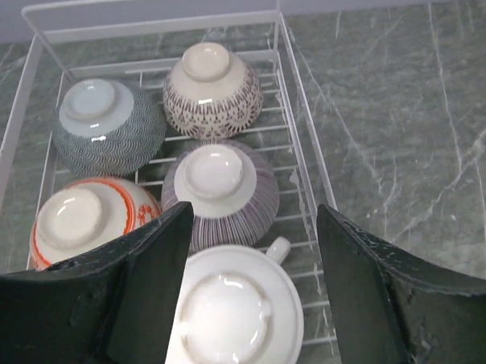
**Question:** How far forward must the end effector still travel before its fingertips come level with the purple-patterned bowl located at (228, 182)?
[A] 46 mm
[B] 73 mm
**Answer:** [B] 73 mm

**Question:** Would you say the rack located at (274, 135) is less than 460 mm from the gripper's fingertips?
[A] No
[B] Yes
**Answer:** [B] Yes

**Question:** Compute the lateral displacement of the purple-patterned bowl located at (228, 182) from the center of the fingertips.
[A] right by 25 mm
[B] left by 25 mm
**Answer:** [B] left by 25 mm

